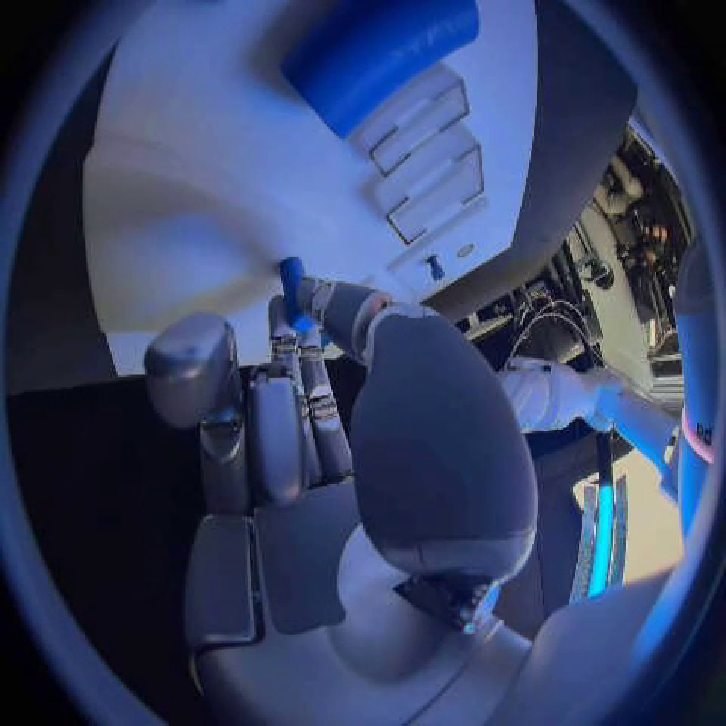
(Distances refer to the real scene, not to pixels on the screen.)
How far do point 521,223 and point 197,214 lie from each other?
33.5cm

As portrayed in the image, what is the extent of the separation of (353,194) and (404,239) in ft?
0.153

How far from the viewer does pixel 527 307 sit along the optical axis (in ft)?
3.226

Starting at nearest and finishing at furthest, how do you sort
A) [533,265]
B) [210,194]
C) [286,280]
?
[210,194] → [286,280] → [533,265]

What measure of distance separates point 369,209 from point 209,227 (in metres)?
0.100

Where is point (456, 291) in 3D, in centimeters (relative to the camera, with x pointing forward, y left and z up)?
(35.3, -18.7, 11.1)

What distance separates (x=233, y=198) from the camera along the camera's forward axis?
0.077m

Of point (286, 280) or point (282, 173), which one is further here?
point (286, 280)

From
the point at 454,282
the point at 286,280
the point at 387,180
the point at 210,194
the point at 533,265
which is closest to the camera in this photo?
the point at 210,194

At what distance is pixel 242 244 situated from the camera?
0.337 feet

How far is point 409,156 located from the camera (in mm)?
84

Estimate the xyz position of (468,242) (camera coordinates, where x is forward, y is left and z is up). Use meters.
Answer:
(0.198, -0.126, 0.111)

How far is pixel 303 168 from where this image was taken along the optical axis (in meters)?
0.081

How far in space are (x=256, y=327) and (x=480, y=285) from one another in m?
0.423

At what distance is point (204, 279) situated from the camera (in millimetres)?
107

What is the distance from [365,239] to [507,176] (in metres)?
0.138

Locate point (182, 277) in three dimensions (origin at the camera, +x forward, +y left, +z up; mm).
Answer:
(94, 111, 43)

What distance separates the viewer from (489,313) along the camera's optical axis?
4.273 feet

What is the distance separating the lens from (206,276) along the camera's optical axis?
0.348ft

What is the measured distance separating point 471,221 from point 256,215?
191 mm

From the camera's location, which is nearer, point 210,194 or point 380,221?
point 210,194

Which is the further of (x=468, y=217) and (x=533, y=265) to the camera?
(x=533, y=265)

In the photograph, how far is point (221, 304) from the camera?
0.137 m
